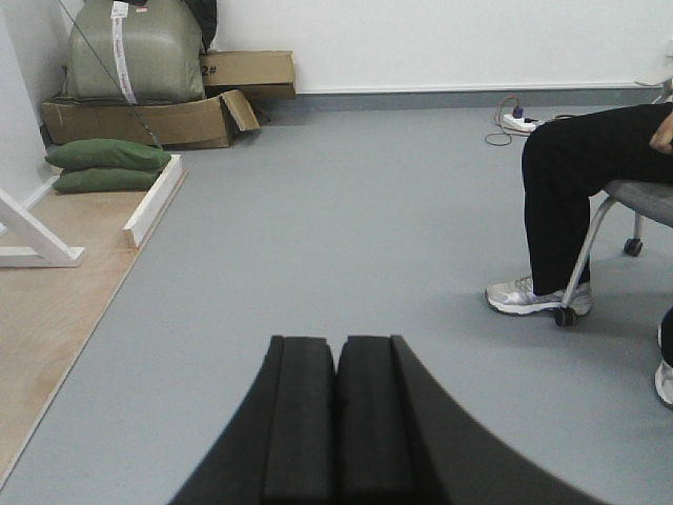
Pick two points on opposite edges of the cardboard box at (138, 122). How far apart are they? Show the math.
True span ~ 102.3 cm
Opposite edges: (47, 127), (255, 117)
Span in pixels = sqrt((255 - 47)**2 + (127 - 117)**2) = 208 px
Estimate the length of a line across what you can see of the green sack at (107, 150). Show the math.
True span ~ 11.7 cm
Opposite edges: (107, 166), (108, 138)
Span in pixels = sqrt((108 - 107)**2 + (166 - 138)**2) = 28 px
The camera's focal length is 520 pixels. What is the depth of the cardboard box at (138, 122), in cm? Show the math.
Depth = focal length * true span / span in pixels = 520 * 102.3 / 208 = 255.8 cm
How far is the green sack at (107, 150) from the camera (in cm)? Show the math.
Depth = focal length * true span / span in pixels = 520 * 11.7 / 28 = 217.3 cm
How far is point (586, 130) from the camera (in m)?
1.248
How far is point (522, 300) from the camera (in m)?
1.524
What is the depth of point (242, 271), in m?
1.726
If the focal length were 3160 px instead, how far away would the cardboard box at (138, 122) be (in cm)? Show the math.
Depth = focal length * true span / span in pixels = 3160 * 102.3 / 208 = 1554.2 cm
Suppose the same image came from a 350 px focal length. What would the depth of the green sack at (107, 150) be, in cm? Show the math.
Depth = focal length * true span / span in pixels = 350 * 11.7 / 28 = 146.2 cm
